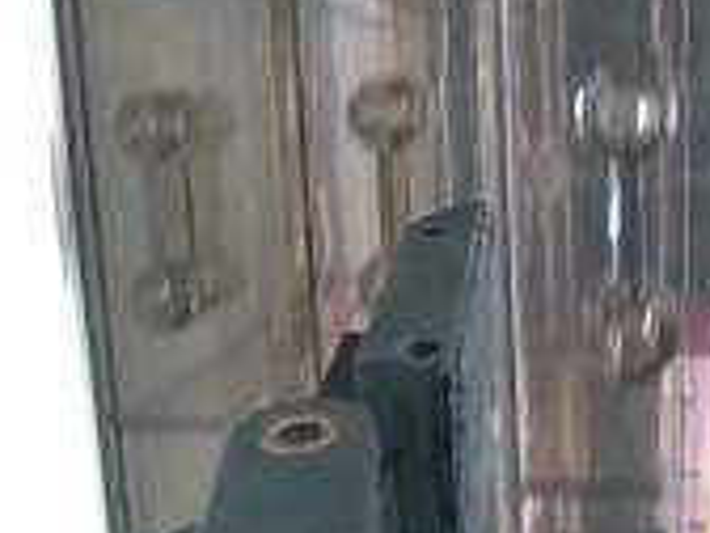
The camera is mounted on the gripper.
hey which is further back, the spot at (120,412) or the spot at (627,277)
Return JSON.
=> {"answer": "spot at (120,412)"}
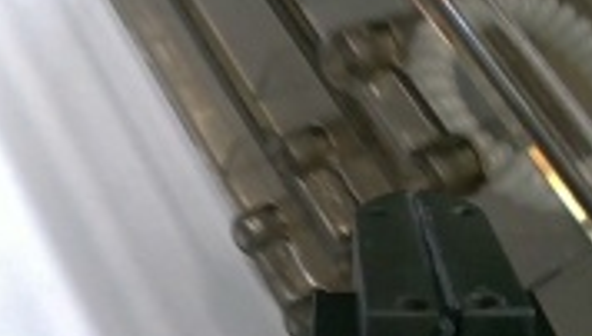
hey which is further back, the spot at (138,101) or the spot at (390,114)
Return JSON.
=> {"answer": "spot at (138,101)"}
